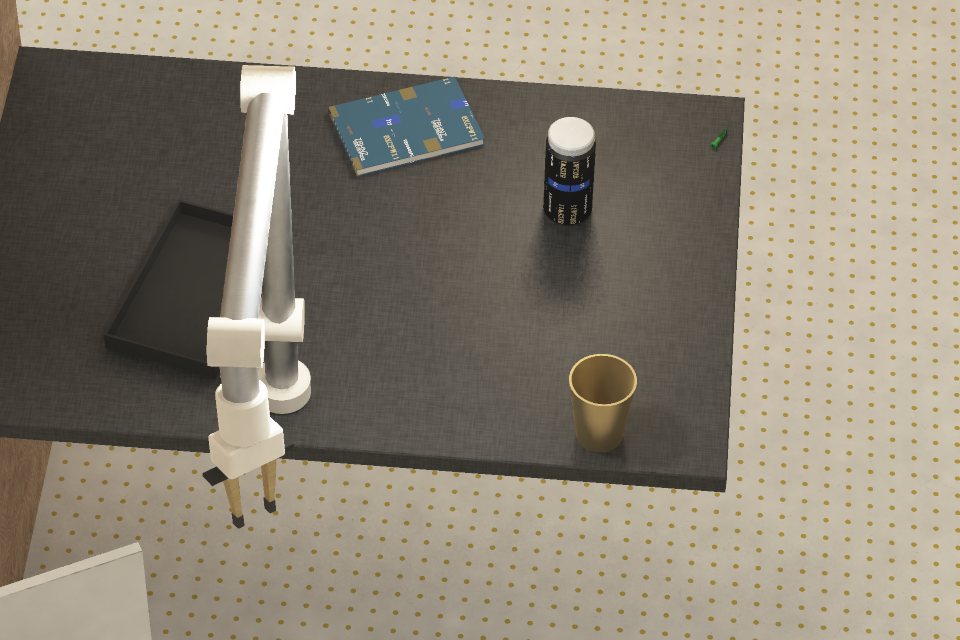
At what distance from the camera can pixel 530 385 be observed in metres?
4.28

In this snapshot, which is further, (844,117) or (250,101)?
(844,117)

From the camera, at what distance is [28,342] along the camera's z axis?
431.1 cm

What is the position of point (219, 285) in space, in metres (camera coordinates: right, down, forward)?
(-0.341, -0.045, 4.375)

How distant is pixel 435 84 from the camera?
460.6 cm

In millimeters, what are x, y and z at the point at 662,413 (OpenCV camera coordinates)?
(232, 119, 4249)

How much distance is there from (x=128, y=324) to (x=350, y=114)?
1.526 feet

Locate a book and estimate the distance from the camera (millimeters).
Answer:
(406, 126), 4554 millimeters

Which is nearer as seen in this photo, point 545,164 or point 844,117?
point 545,164

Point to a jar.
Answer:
(569, 171)

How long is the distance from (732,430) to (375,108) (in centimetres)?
95.1

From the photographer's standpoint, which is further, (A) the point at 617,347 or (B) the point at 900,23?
(B) the point at 900,23

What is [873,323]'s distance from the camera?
5357 millimetres

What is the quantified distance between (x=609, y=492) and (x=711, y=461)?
936mm

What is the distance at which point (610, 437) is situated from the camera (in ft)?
13.71

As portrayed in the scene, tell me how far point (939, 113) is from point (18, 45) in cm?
174.4

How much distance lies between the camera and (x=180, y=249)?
4415 millimetres

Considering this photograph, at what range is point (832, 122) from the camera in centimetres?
564.7

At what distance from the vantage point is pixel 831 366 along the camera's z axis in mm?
5297
